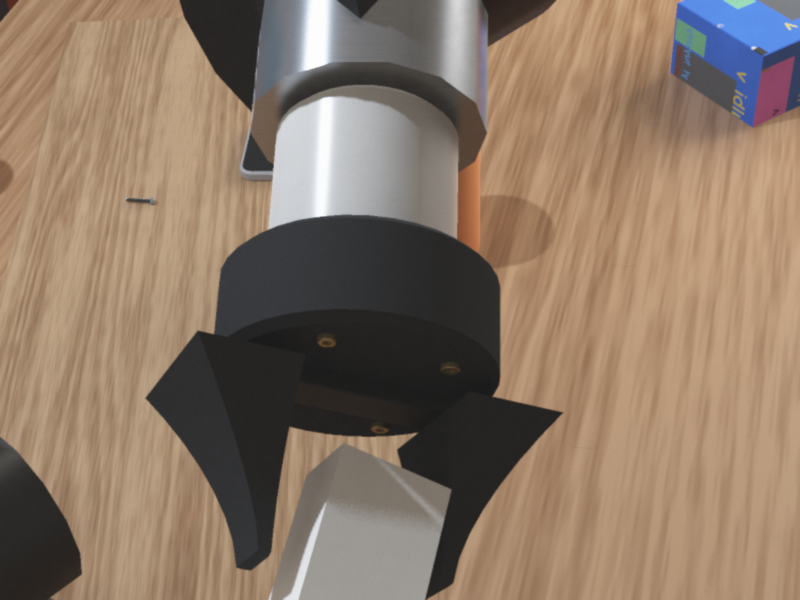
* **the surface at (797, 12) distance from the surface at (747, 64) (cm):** 7
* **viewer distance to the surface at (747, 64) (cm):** 111
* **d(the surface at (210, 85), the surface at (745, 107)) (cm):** 42
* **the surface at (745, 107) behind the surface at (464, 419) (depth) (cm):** 75
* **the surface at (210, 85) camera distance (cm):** 120
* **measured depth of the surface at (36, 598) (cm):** 68
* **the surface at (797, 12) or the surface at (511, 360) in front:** surface at (511, 360)
